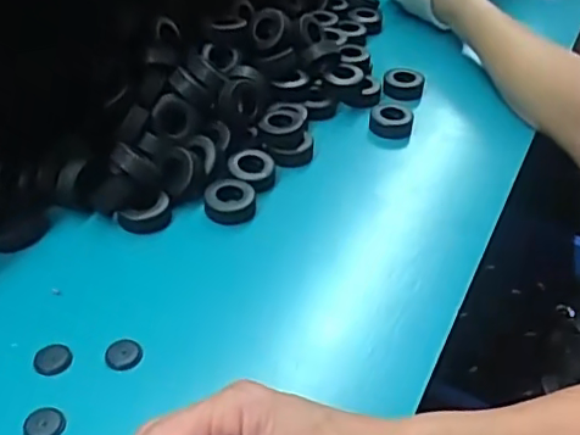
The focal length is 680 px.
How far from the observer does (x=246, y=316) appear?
1.466 ft

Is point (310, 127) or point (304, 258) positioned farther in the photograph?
point (310, 127)

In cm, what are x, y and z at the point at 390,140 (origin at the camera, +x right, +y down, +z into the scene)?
(9.1, -7.0, 61.9)

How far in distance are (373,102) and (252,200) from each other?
20.5 centimetres

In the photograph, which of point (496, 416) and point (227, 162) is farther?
point (227, 162)

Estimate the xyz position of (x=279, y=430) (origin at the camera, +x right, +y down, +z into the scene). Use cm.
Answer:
(-0.5, 9.3, 29.7)

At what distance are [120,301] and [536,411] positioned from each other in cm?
26.1

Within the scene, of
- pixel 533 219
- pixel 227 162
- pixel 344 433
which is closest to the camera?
pixel 344 433

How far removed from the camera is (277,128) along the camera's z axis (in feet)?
1.900

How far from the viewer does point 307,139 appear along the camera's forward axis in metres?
0.583

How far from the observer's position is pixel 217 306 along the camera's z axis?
0.449 meters

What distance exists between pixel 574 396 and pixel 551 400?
0.014 meters

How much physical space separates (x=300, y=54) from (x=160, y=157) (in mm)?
192

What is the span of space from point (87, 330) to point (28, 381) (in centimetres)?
4.5

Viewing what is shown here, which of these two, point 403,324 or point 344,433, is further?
point 403,324

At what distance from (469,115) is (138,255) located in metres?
0.357

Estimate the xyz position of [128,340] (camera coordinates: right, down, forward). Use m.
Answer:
(-0.099, 0.075, 0.420)

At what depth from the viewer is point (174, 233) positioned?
0.502 meters

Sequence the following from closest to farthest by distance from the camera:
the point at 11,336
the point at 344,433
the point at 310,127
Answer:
the point at 344,433
the point at 11,336
the point at 310,127

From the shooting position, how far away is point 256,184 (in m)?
0.541

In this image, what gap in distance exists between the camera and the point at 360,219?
0.521 m

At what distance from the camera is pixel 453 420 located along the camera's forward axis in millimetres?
328

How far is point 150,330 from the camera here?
0.429 metres
